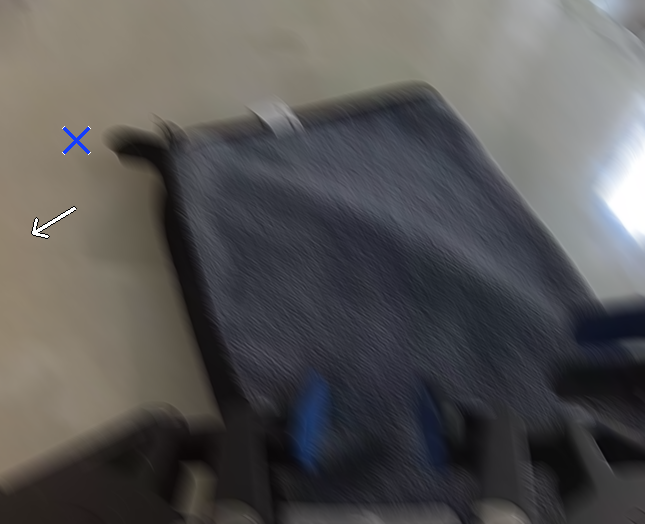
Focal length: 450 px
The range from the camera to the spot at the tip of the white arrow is 210 mm.
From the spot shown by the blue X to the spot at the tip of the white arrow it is 73 mm.
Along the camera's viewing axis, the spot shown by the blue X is 251 mm out.
